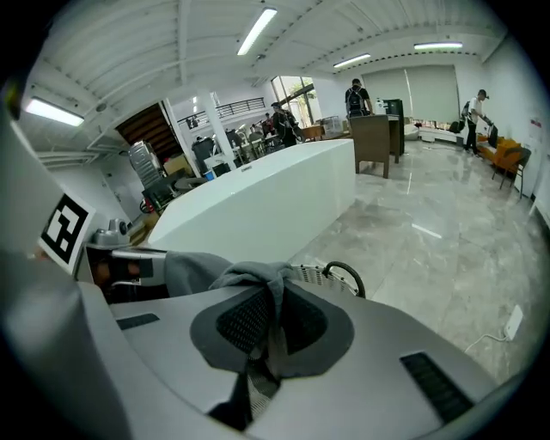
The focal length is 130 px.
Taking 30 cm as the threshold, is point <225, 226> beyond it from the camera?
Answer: yes
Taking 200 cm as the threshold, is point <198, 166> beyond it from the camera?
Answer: yes
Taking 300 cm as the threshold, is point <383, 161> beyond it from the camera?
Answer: no
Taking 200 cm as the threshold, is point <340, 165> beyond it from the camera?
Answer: no
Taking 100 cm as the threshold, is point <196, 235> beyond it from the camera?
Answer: no
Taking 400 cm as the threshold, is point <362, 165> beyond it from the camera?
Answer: no
